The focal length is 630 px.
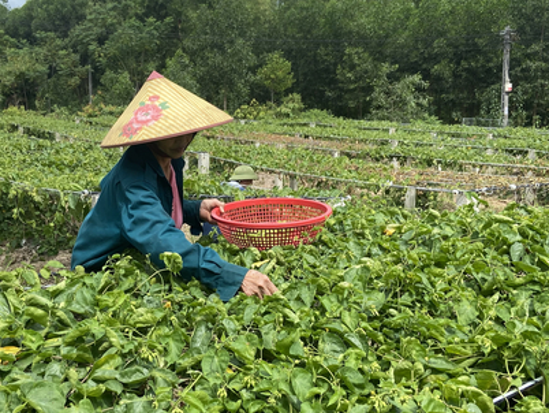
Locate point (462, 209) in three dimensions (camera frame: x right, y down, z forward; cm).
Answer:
(101, 2, 349)

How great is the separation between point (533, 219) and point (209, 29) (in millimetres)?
35123

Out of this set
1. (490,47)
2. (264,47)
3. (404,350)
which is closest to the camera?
(404,350)

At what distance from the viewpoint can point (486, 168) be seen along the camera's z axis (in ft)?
40.7

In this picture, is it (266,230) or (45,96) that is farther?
(45,96)

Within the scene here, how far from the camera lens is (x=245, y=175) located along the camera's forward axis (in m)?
6.01

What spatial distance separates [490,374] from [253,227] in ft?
4.40

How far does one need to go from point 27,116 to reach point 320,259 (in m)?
31.1

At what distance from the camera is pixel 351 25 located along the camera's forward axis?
1512 inches

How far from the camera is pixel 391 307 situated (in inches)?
85.4

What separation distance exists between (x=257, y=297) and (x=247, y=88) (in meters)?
35.6

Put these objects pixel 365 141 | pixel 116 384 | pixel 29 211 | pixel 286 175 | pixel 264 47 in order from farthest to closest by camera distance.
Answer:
pixel 264 47, pixel 365 141, pixel 286 175, pixel 29 211, pixel 116 384

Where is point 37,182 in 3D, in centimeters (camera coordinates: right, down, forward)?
(-252, -25, 650)

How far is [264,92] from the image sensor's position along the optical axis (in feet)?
132

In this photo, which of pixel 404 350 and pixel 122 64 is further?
pixel 122 64

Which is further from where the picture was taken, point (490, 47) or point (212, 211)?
point (490, 47)

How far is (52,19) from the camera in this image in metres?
54.9

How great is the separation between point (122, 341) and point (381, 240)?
1492mm

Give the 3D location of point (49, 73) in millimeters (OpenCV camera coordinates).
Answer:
(-18326, -10871, 50077)

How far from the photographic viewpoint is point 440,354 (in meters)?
1.82

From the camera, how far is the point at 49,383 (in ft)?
4.77

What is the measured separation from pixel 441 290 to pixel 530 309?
0.29 meters

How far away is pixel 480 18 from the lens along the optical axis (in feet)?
114
